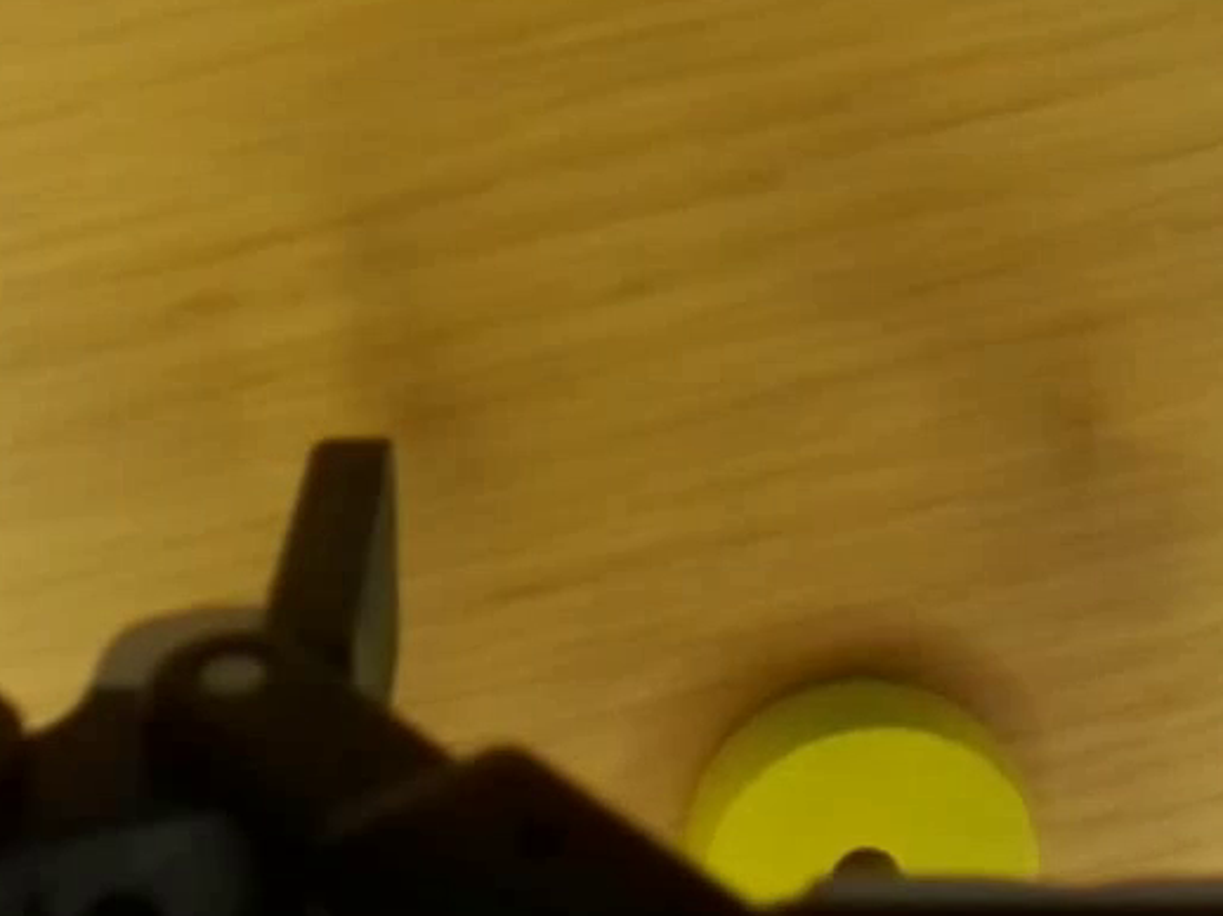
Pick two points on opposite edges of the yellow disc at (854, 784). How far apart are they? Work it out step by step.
Real size ≈ 3.3 cm
Edge pixels: (688, 800), (1010, 770)
Size in the image = √((1010 - 688)² + (800 - 770)²) = 323 px
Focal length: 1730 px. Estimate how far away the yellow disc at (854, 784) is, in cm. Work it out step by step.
Distance from the camera = focal length × real size / size in the image = 1730 × 3.3 / 323 = 17.7 cm
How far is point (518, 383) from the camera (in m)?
0.174
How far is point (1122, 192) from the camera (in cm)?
17.3
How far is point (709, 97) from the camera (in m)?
0.168
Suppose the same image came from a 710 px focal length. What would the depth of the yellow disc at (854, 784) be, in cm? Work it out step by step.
Distance from the camera = focal length × real size / size in the image = 710 × 3.3 / 323 = 7.3 cm
